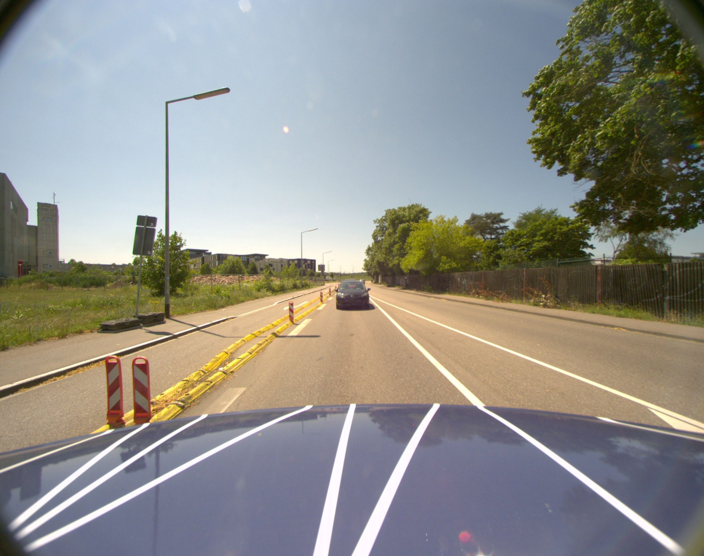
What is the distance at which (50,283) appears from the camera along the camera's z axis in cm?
4207

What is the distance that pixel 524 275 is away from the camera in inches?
572

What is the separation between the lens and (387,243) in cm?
3561

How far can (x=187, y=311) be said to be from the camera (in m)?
11.4

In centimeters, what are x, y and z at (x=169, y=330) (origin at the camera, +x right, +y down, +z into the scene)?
(-585, 159, 787)

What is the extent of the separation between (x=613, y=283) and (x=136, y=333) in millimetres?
17303

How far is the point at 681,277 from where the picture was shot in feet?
26.3

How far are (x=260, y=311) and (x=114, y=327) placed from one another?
6.50 meters

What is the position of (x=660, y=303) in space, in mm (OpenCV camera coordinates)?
(10614, 772, 8534)

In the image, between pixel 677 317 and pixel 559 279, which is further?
pixel 559 279

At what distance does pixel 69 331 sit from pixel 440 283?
25373mm

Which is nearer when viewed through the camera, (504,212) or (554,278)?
(554,278)

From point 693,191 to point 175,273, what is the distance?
32.2 meters

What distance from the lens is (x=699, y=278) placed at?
7.64 metres

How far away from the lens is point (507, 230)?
216ft

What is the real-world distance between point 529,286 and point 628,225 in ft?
27.8

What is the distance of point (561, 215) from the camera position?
60.8 m

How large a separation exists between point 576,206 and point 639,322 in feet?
39.0

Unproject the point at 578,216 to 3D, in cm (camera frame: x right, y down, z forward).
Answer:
(1554, -442, 1704)

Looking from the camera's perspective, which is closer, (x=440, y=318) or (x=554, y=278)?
(x=440, y=318)

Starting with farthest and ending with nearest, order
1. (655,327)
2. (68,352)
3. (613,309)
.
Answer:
(613,309), (655,327), (68,352)

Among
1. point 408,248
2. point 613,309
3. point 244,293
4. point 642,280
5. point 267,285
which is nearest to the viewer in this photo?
point 642,280

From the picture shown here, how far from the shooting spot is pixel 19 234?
199 ft
